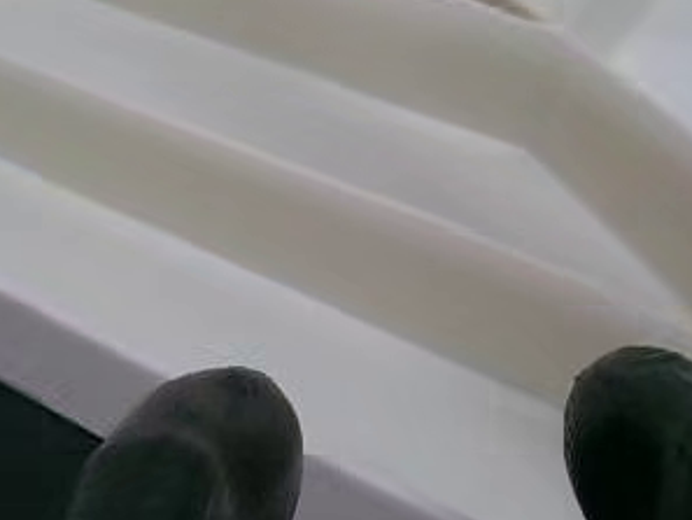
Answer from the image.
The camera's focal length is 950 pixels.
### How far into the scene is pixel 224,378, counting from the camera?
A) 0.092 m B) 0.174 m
A

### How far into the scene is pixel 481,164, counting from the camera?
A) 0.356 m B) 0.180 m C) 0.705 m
B

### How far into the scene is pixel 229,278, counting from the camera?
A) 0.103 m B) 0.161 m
B

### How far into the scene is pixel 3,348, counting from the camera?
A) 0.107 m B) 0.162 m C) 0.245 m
B

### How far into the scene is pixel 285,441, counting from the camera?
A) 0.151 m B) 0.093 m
B

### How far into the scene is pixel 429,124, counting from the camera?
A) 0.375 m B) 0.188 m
B

